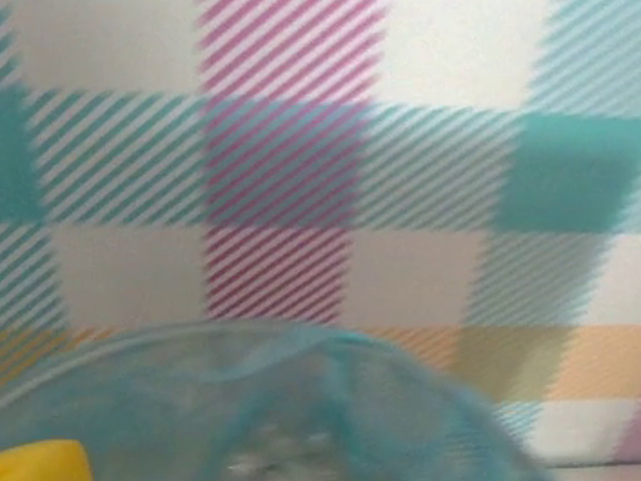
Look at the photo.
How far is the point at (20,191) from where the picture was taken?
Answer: I'd say 401 mm.
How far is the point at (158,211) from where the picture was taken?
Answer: I'd say 416 mm.
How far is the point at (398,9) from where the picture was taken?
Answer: I'd say 345 mm.
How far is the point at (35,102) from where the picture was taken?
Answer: I'd say 366 mm.
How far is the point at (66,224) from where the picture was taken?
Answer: I'd say 417 mm.
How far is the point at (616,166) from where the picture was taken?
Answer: I'd say 417 mm.
